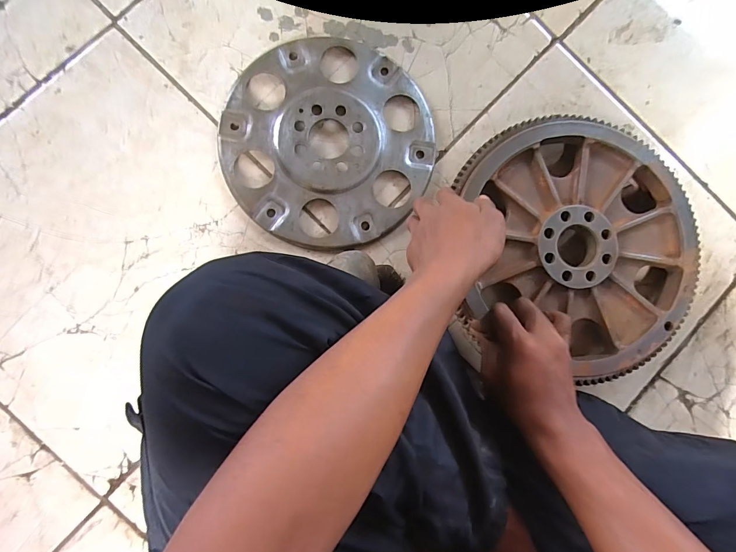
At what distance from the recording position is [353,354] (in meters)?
0.247

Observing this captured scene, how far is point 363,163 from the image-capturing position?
18.37 inches

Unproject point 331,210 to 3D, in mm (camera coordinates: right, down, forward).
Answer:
(-45, -82, 473)

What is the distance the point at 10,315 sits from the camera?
437 mm

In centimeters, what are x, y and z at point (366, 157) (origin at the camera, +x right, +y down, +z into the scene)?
(-0.2, -14.6, 46.7)

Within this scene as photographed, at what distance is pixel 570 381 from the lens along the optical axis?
0.365 metres

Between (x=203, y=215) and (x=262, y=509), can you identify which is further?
(x=203, y=215)

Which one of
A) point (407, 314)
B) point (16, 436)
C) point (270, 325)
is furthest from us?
point (16, 436)

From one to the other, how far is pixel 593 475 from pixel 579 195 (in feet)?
1.017

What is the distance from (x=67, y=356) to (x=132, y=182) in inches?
8.55

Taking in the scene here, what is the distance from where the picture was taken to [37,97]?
0.443 meters

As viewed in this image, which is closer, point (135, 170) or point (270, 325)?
point (270, 325)

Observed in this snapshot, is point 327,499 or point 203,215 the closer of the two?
point 327,499

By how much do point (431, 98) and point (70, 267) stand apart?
48.8 centimetres

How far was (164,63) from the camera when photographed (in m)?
0.458

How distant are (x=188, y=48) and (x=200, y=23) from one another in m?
0.036

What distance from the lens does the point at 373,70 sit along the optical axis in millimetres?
476

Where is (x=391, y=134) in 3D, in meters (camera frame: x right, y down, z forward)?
(0.030, -0.176, 0.471)

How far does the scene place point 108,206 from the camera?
448 millimetres

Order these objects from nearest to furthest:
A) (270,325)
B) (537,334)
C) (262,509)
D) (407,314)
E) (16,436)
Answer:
(262,509)
(270,325)
(407,314)
(537,334)
(16,436)

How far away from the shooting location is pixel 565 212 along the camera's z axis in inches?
17.67

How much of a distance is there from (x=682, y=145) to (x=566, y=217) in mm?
235

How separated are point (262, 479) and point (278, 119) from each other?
40.0cm
